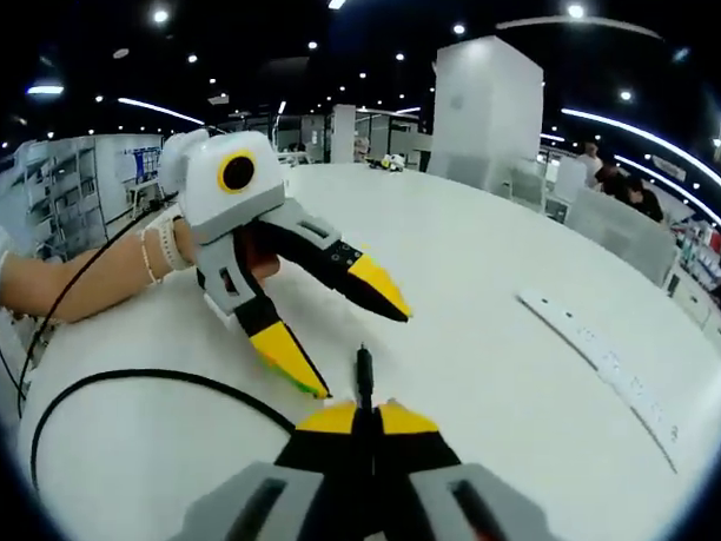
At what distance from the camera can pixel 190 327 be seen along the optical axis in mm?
173

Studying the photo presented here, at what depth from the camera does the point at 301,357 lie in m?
0.124

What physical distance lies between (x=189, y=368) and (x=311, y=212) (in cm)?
38.3

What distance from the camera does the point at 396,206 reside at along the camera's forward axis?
53.3 centimetres

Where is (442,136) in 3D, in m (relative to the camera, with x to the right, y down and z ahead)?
(1.048, -1.765, 2.767)

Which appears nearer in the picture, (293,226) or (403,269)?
(293,226)

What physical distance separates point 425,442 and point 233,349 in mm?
145

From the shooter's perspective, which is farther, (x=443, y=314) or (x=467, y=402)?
(x=443, y=314)

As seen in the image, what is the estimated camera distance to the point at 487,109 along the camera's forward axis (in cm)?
200.5

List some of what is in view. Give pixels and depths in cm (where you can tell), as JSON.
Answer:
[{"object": "white desk", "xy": [491, 374], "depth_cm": 14.5}, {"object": "charging cable", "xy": [138, 374]}, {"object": "long power strip", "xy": [597, 360]}]

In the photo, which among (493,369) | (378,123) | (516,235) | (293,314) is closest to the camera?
(493,369)

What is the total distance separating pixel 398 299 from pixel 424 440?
0.302 feet

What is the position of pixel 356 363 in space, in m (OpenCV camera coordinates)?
(-0.003, 0.062, 0.156)

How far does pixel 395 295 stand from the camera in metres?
0.155

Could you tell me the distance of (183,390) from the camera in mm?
119

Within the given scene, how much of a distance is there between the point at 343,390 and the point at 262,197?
13.9 centimetres

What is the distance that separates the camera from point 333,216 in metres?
0.448

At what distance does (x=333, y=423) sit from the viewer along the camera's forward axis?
0.269ft
